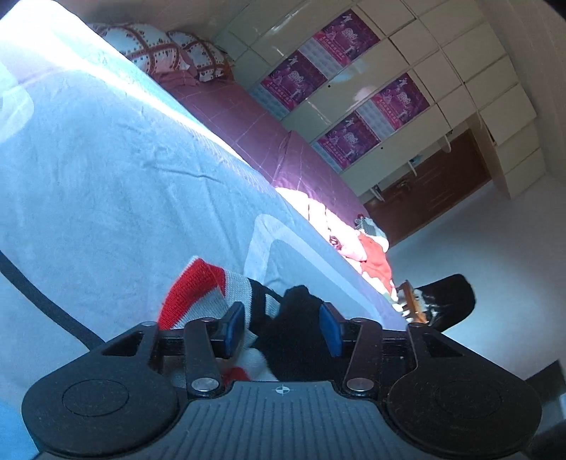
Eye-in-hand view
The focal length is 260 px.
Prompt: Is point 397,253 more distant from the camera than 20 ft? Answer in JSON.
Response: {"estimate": false}

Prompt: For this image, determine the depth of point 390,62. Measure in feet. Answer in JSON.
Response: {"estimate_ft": 5.7}

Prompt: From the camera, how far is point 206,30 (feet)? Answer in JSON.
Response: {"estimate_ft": 4.7}

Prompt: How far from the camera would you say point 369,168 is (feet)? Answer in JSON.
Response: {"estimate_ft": 7.9}

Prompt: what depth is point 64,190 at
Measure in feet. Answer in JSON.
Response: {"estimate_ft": 0.4}

